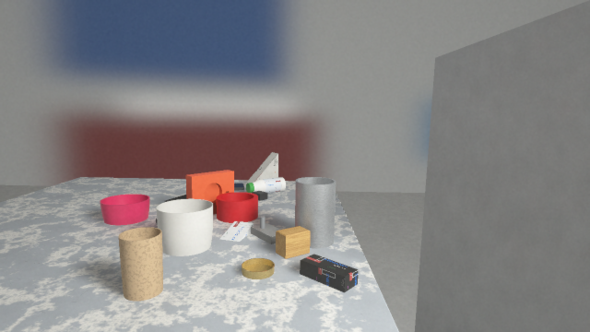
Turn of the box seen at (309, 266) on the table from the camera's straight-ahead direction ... 48 deg
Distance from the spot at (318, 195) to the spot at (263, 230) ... 14.3 centimeters
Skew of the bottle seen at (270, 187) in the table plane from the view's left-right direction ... 33 deg
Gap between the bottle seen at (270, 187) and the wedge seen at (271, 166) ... 7.3 centimeters
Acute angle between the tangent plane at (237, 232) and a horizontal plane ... 12 deg
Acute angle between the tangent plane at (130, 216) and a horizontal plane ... 82 deg
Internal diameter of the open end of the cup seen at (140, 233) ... 5.1 centimeters
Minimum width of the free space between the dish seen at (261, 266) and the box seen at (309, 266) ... 3.9 centimeters
